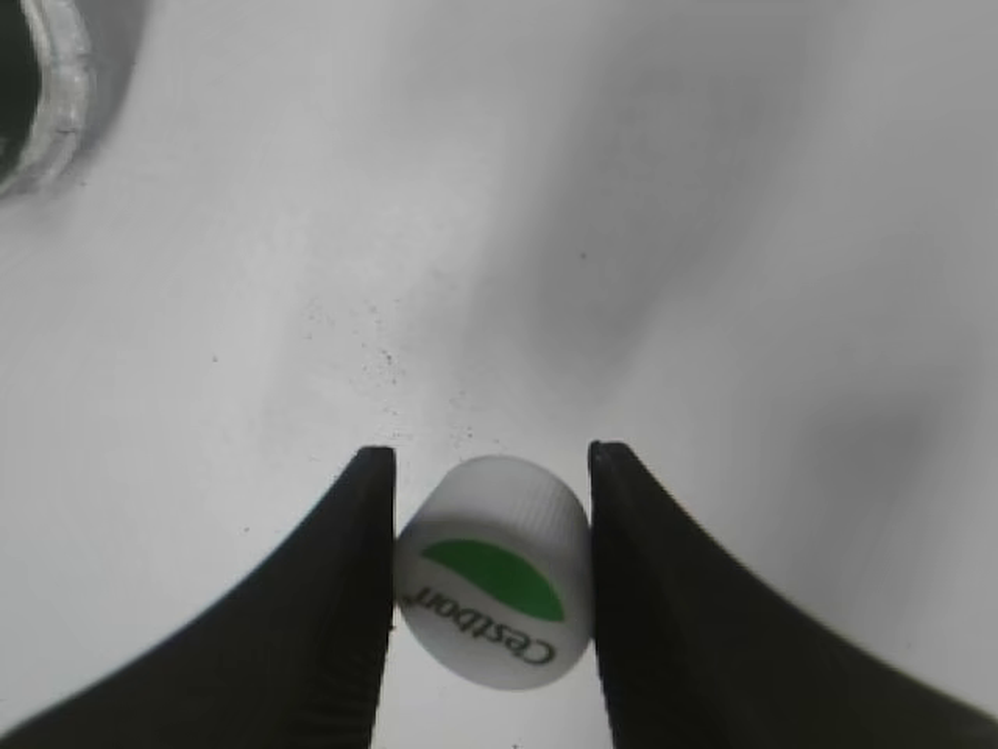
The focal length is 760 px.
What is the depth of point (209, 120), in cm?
16.2
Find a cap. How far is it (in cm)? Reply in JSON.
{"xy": [493, 571], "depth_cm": 10.9}
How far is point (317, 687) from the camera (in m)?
0.07
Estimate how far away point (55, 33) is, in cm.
14.1
